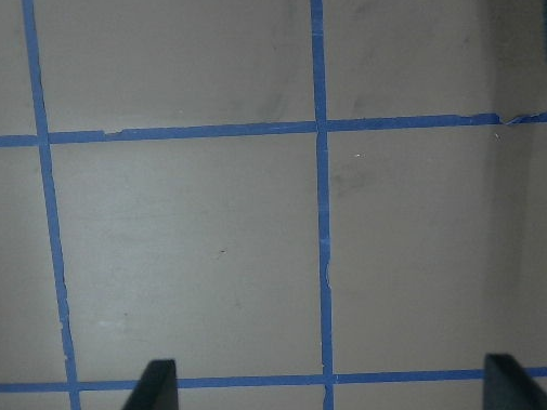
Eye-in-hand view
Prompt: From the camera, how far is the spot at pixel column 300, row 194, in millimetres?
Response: 447 mm

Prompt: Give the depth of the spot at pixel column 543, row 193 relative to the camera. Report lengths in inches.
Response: 17.1 in

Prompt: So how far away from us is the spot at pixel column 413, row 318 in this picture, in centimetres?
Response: 46.6 cm

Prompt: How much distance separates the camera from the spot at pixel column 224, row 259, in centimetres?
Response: 46.5 cm

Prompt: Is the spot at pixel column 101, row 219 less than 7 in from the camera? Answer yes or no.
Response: No

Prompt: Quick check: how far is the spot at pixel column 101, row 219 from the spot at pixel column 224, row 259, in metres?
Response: 0.118 m

